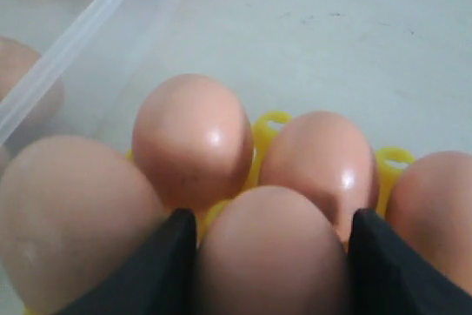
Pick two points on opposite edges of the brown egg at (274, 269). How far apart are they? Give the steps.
Physical span ≈ 3.5 cm
Edges: (196, 269), (347, 269)
Span in pixels = 347 − 196 = 151 px
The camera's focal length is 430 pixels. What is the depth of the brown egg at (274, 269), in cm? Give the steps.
Distance = focal length × physical span / span in pixels = 430 × 3.5 / 151 = 10.0 cm
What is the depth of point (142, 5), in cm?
23.6
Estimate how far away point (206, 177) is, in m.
0.14
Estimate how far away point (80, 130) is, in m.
0.20
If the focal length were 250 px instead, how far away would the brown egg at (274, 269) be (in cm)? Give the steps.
Distance = focal length × physical span / span in pixels = 250 × 3.5 / 151 = 5.8 cm
